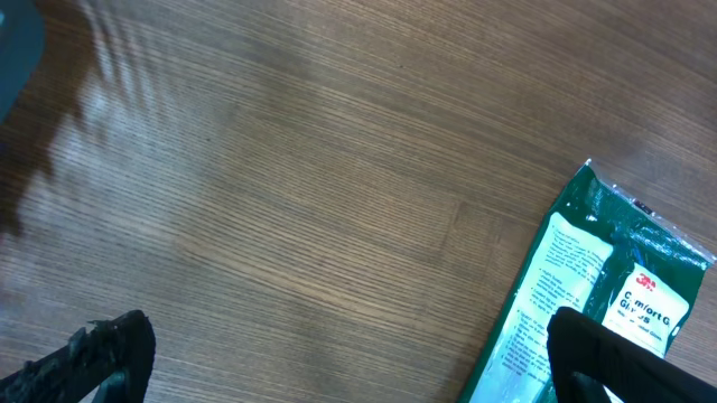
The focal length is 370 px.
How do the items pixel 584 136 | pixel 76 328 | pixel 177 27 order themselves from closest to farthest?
pixel 76 328 → pixel 177 27 → pixel 584 136

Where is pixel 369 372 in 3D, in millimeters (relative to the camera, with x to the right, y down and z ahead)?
(6, 110, 235)

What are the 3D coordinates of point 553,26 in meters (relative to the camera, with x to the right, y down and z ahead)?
(0.159, -0.144, 0.294)

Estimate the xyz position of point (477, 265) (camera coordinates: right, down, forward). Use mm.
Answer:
(84, 45, 258)

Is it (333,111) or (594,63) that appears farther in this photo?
(594,63)

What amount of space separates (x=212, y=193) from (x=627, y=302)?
302mm

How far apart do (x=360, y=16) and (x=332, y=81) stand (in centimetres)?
5.5

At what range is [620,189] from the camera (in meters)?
0.29

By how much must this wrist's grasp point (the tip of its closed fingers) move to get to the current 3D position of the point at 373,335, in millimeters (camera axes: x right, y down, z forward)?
(10, 53, 143)

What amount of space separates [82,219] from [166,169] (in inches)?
2.14

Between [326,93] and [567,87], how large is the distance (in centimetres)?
19.5

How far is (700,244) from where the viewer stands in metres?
0.30

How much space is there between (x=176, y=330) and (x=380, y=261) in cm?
13.2

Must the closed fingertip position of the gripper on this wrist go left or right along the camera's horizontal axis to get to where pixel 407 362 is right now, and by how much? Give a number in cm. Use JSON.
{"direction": "right", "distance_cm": 3.3}

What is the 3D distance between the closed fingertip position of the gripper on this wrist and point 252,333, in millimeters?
151

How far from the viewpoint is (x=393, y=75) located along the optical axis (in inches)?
10.25

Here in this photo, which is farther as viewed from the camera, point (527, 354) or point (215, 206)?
point (527, 354)

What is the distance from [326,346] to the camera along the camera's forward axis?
23.1 cm

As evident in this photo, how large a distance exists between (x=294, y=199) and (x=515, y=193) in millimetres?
163

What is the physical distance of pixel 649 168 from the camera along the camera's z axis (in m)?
0.30

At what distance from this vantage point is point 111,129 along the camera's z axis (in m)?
0.22

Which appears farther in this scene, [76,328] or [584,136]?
[584,136]

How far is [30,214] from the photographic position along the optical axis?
0.21 metres

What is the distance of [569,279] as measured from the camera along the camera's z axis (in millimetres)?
259

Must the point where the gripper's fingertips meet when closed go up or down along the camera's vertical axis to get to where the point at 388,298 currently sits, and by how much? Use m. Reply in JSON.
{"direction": "down", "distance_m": 0.030}

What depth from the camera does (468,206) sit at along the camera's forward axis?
26.1cm

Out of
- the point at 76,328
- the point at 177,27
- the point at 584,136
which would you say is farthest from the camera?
the point at 584,136
